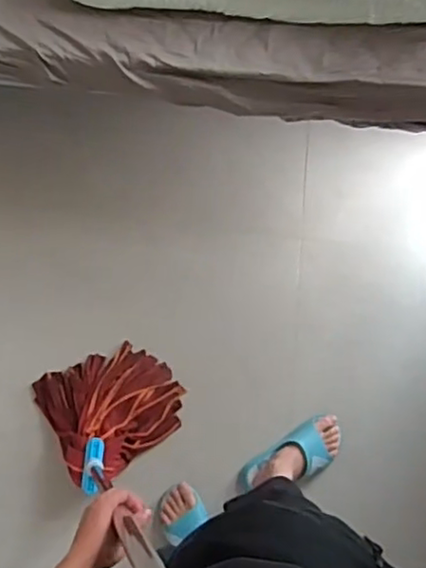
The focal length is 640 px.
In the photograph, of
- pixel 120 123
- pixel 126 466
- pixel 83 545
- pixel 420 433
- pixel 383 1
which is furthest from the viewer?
pixel 120 123

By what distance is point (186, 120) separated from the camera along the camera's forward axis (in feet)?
5.777

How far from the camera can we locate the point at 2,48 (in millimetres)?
1190

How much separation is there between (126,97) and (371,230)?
0.761 metres

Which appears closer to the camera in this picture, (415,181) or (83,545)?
(83,545)

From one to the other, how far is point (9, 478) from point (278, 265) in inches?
33.85

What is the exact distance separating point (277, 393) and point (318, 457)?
167 millimetres

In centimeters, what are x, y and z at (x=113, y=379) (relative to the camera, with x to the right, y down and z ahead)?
(-23.7, 22.4, 148.5)

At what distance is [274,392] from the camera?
1514 millimetres

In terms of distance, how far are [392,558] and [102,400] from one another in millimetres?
764

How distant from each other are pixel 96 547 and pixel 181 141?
127.3cm

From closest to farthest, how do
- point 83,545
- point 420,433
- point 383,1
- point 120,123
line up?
point 83,545 < point 383,1 < point 420,433 < point 120,123

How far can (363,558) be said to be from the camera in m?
0.591

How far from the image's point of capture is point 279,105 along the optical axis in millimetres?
1255

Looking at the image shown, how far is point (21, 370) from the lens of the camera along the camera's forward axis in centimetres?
162.6

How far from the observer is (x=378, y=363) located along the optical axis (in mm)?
1640

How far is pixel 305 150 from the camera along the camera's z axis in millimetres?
1717

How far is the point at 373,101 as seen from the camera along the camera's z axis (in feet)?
4.062

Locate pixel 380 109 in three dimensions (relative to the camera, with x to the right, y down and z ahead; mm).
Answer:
(322, -339, 1250)

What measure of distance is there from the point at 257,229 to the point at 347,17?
63.4cm

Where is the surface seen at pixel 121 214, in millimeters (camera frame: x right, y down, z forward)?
(-262, -198, 1795)

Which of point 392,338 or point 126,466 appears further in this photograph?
point 392,338

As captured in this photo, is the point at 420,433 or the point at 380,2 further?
the point at 420,433
